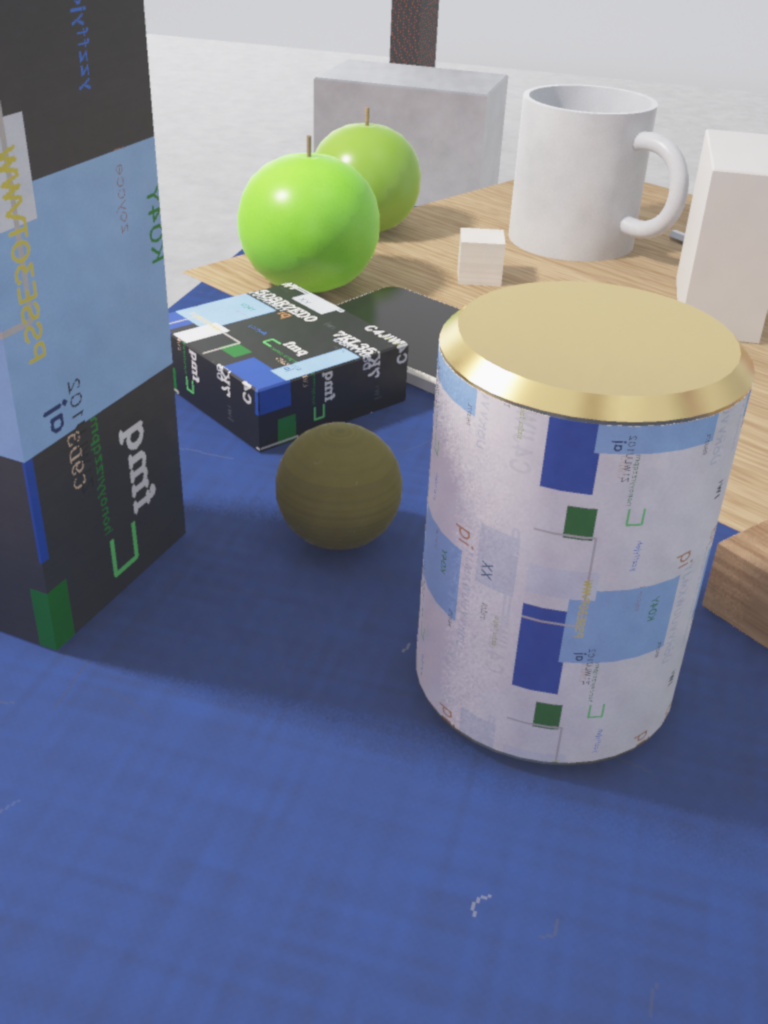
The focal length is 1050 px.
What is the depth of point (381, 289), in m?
0.54
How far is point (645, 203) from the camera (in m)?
0.71
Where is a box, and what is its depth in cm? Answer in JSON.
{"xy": [283, 364], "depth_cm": 41.7}
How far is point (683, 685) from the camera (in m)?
0.31
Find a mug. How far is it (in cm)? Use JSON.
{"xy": [589, 172], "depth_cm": 58.2}
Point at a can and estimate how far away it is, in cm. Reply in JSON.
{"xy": [572, 512], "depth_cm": 23.3}
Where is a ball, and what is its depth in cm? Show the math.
Position in the image: (338, 486)
Opposite edges: (294, 441), (383, 530)
Size in the image = sqrt((383 - 294)^2 + (530 - 441)^2) = 126 px
Physical size ≈ 4.1 cm
Depth = focal length * physical size / size in the image = 1050 * 4.1 / 126 = 34.2 cm
